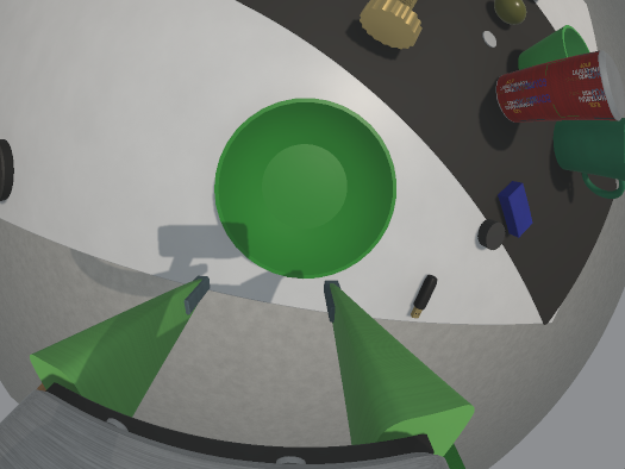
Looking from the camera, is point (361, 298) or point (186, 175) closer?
point (186, 175)

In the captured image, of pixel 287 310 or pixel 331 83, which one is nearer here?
pixel 331 83

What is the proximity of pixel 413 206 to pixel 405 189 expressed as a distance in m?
0.02

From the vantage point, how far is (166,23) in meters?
0.15

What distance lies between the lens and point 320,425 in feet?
4.47

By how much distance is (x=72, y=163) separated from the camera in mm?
174

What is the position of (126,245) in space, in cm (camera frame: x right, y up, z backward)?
(-18.1, -1.2, -20.5)

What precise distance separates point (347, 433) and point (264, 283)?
1839mm

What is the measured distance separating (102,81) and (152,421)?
7.278 feet

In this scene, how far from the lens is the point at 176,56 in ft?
0.53

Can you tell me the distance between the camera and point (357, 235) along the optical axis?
0.645 feet

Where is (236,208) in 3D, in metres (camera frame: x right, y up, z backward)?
(-0.056, 0.019, -0.182)

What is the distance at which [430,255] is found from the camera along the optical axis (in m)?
0.23

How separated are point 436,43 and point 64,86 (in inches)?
15.09

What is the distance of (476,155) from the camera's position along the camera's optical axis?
0.21m

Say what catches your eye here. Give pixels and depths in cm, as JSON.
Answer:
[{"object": "can", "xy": [537, 104], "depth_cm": 14.2}, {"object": "coin", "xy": [489, 38], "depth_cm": 16.9}, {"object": "bowl", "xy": [305, 188], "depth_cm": 20.1}, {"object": "bolt", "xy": [395, 16], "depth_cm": 12.7}, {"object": "plug", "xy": [424, 295], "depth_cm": 23.1}, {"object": "block", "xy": [516, 208], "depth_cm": 20.7}]

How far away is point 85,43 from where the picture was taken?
136mm

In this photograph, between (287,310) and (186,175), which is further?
(287,310)
